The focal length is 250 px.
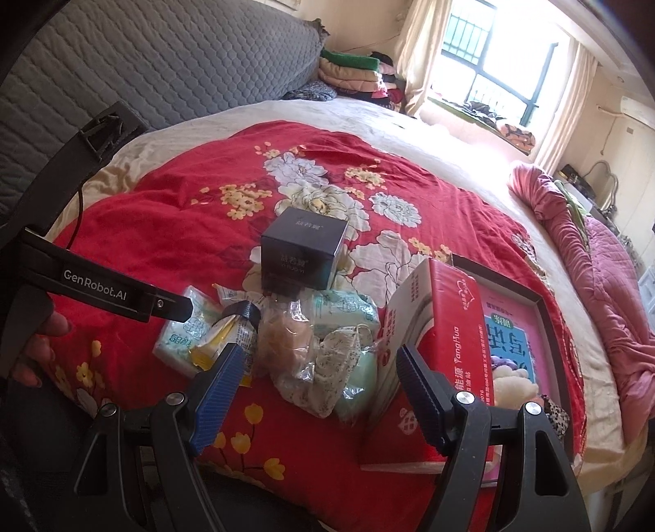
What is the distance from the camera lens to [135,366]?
0.173 metres

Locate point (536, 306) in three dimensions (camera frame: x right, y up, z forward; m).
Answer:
(0.384, -0.047, 0.333)

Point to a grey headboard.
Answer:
(163, 73)

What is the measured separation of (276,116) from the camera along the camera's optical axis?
0.733 metres

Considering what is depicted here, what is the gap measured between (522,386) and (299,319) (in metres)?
0.207

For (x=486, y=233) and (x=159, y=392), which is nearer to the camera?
(x=159, y=392)

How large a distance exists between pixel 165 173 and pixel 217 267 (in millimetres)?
254

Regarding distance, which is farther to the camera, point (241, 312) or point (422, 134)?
point (422, 134)

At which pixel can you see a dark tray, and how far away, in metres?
[528, 294], 0.335 metres

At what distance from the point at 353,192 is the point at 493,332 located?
33.9 centimetres

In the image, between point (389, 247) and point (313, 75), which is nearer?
point (389, 247)

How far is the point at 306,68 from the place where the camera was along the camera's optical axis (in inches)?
47.29

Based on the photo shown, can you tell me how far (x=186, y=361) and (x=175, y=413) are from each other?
119 millimetres

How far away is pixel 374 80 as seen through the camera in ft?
4.530

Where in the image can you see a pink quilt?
(598, 262)

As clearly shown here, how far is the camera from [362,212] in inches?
16.02

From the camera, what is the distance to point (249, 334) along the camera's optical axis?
193mm

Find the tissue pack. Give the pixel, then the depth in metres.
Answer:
(180,339), 0.173 metres

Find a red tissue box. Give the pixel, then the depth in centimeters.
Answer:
(450,348), 15.8 centimeters

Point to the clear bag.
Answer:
[286,339]

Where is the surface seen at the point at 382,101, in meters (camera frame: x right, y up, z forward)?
(0.453, 1.347, 1.521)

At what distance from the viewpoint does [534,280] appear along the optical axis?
14.99 inches

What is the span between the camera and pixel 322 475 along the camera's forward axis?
15.5cm
